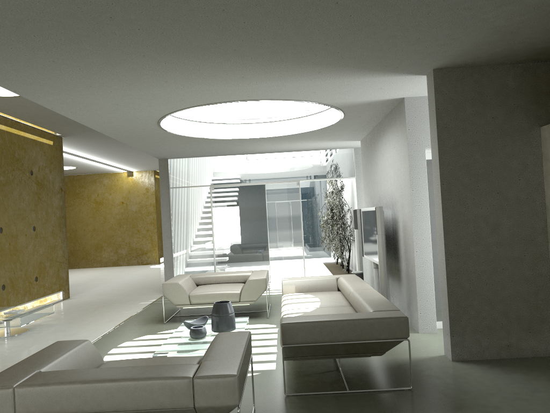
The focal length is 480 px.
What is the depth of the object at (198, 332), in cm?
496.8
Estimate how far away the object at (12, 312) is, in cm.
654.9
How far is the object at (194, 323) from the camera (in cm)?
535.4
